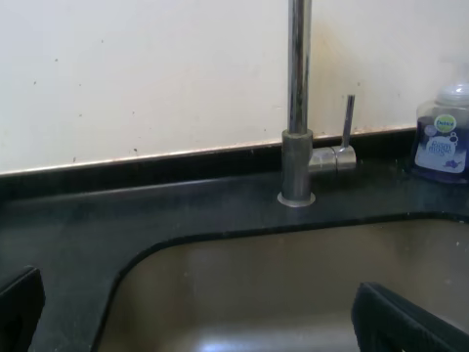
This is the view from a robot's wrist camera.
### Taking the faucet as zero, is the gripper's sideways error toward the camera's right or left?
Left

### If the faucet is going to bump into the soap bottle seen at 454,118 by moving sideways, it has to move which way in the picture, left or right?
Right

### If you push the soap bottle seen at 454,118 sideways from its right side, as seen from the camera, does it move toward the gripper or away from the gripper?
Toward the gripper

